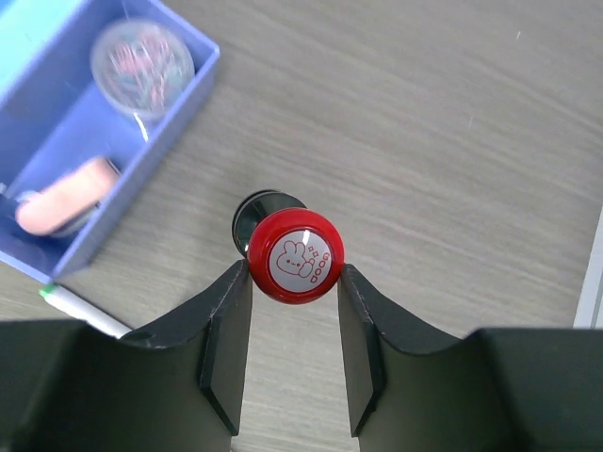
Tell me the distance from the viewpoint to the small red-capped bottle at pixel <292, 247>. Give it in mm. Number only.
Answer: 130
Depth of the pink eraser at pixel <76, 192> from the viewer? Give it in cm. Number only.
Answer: 23.5
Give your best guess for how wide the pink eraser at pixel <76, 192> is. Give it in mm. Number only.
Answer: 25
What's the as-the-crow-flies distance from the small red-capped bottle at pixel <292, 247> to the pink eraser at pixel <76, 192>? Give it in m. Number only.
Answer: 0.179
